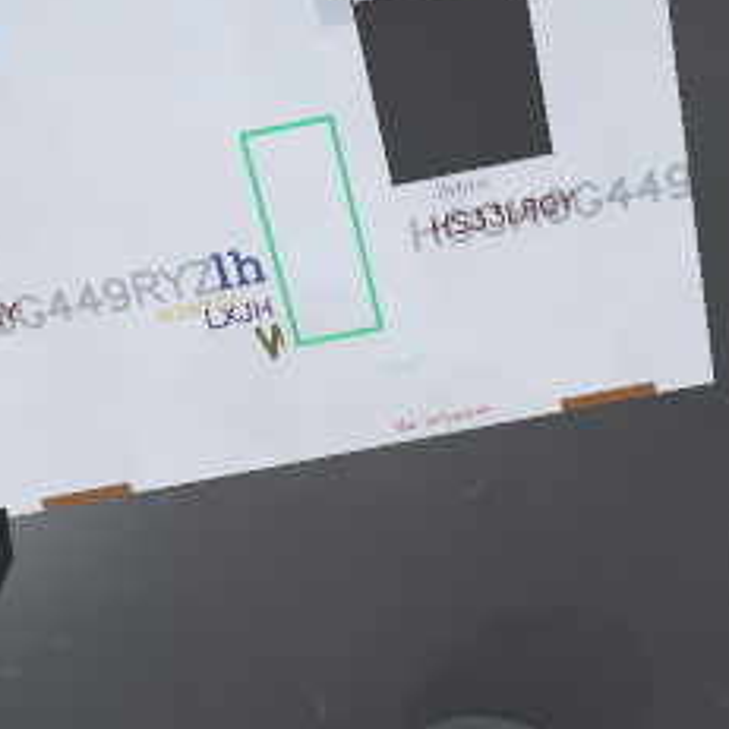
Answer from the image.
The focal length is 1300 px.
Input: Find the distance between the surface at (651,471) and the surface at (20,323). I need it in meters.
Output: Estimated: 0.177 m.
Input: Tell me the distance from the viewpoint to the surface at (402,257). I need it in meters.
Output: It's about 0.335 m away.
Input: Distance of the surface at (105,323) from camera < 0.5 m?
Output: Yes
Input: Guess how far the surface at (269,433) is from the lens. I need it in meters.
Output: It's roughly 0.359 m from the lens.
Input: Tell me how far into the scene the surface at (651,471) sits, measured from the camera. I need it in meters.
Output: About 0.364 m.
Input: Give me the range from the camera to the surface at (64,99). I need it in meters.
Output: Roughly 0.316 m.
